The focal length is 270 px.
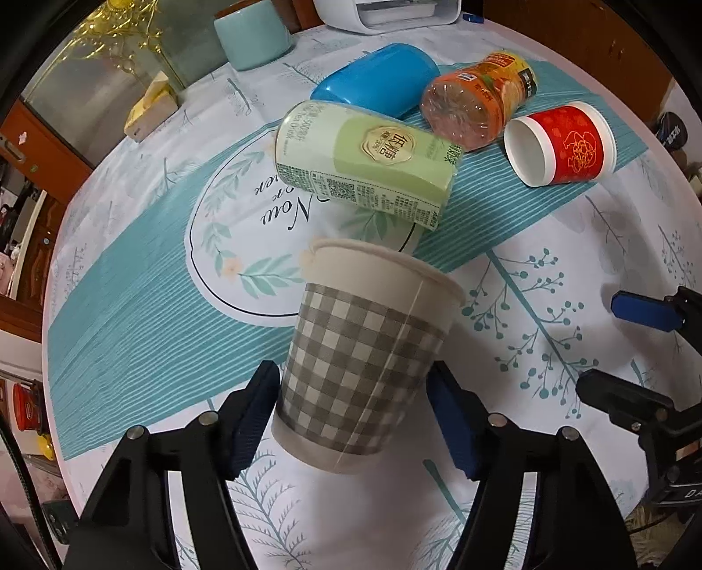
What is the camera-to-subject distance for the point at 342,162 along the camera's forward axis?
0.130 m

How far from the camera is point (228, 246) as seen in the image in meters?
0.189

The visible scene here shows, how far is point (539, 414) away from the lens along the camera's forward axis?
119 millimetres

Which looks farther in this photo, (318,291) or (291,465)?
(291,465)

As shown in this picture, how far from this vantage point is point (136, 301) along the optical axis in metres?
0.194

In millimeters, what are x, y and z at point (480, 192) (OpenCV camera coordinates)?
(94, -75, 167)

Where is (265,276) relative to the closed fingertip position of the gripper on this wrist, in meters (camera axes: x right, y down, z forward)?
(-0.056, -0.049, 0.045)

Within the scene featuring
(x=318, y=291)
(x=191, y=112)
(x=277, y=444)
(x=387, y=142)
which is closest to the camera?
(x=318, y=291)

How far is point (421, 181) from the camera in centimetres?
12.1

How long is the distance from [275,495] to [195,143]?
0.364 meters

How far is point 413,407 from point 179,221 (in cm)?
24.6

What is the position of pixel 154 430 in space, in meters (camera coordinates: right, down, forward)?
(-0.157, 0.106, 0.155)

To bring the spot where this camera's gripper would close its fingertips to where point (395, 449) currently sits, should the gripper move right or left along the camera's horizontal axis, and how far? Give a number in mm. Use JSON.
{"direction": "right", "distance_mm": 26}

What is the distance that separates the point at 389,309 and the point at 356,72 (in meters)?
0.190

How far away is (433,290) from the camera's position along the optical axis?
0.088 meters

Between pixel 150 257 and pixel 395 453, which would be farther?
pixel 150 257

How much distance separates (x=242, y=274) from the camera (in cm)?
17.9

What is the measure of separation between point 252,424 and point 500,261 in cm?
16.1

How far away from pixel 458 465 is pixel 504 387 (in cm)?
7.6

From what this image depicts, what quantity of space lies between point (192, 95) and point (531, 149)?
52.4 centimetres

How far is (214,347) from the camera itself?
0.167 m

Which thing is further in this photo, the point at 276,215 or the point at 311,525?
the point at 276,215

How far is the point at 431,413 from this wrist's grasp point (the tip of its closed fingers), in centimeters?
5.3

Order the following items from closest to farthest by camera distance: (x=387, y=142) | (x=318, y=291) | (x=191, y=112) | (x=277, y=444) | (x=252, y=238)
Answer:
1. (x=318, y=291)
2. (x=387, y=142)
3. (x=277, y=444)
4. (x=252, y=238)
5. (x=191, y=112)

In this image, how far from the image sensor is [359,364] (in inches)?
3.47

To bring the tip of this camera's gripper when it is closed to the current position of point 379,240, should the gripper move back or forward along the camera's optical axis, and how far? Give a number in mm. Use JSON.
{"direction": "forward", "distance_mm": 38}

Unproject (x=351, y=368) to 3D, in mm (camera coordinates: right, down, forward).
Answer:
(1, 24, 88)
